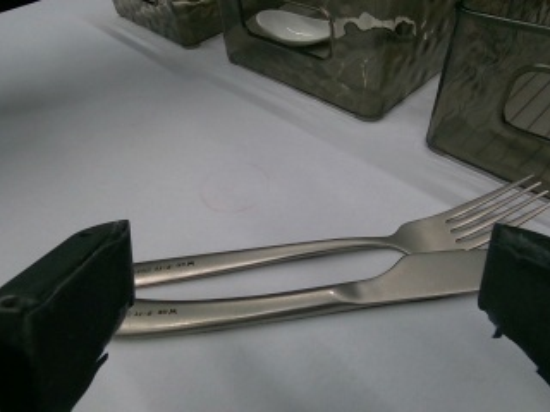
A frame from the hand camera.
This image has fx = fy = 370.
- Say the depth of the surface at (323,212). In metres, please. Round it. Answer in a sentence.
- The surface at (323,212) lies at roughly 0.19 m from the camera.
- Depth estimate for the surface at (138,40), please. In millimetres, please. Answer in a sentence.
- The depth of the surface at (138,40) is 356 mm.
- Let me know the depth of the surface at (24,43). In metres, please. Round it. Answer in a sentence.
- From the viewpoint of this photo, the surface at (24,43) is 0.38 m away.
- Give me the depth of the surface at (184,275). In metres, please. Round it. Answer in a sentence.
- The camera is separated from the surface at (184,275) by 0.17 m.
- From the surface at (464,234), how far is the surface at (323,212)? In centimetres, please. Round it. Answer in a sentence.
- The 3D distance between the surface at (464,234) and the surface at (323,212) comes to 7 cm.
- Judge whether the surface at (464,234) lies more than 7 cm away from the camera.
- yes
